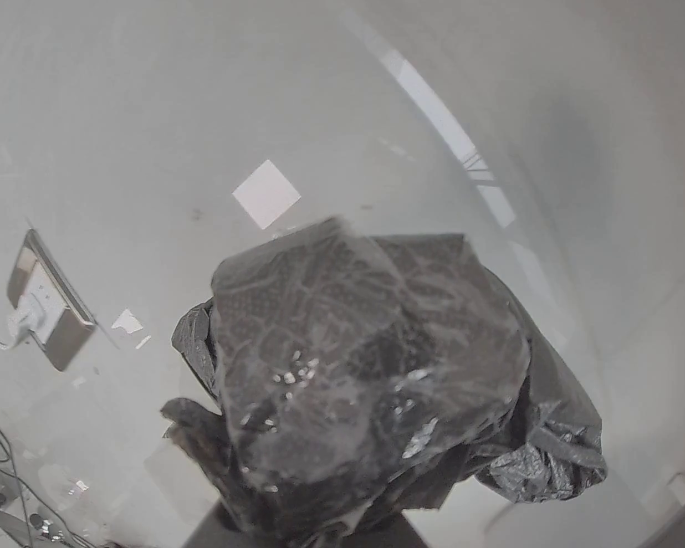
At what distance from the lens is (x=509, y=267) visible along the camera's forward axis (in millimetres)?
190

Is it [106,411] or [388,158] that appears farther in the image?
[106,411]

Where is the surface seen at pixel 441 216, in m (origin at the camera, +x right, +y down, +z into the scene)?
(0.066, -0.037, 0.184)

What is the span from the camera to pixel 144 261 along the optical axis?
19.9 centimetres

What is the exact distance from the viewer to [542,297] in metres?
0.192

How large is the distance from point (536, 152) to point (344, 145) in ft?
0.429

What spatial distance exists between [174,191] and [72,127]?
144 millimetres

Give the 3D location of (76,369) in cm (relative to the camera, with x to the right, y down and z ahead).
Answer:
(-29.5, 11.0, 22.8)

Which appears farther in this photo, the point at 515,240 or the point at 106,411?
the point at 106,411

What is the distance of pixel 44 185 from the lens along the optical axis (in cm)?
18.8

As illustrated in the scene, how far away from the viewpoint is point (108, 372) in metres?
0.226

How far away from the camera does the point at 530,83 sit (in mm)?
156

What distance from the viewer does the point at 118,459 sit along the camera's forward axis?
0.852ft

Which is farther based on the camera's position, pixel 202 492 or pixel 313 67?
pixel 202 492

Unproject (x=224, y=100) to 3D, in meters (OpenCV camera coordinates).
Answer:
(-0.078, -0.121, 0.168)

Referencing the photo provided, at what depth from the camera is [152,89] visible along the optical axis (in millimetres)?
166

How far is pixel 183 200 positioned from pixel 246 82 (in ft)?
0.312

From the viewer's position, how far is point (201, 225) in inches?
7.48

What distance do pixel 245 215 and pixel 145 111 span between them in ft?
0.398

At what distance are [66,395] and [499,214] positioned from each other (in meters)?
0.491
